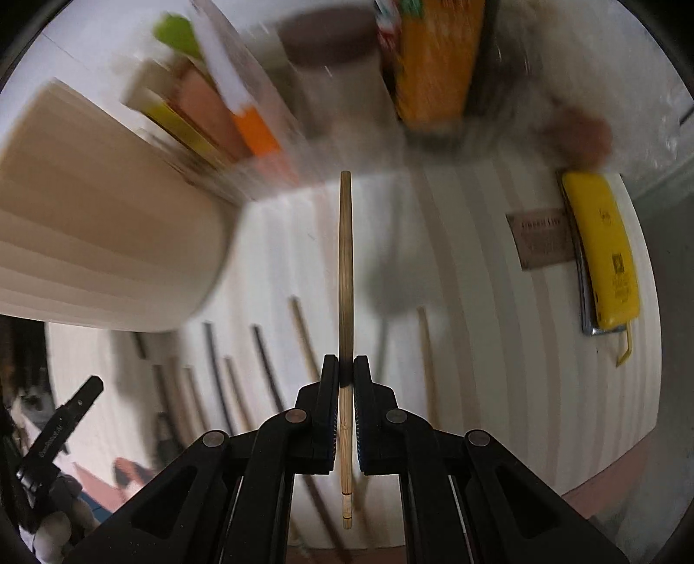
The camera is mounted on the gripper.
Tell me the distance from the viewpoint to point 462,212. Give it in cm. 17.9 centimeters
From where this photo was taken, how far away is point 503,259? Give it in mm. 171 millimeters
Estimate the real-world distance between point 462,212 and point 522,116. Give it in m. 0.097 meters
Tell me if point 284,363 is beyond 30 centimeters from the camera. No
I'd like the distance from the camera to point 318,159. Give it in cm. 17.4 centimeters
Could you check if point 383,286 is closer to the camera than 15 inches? Yes
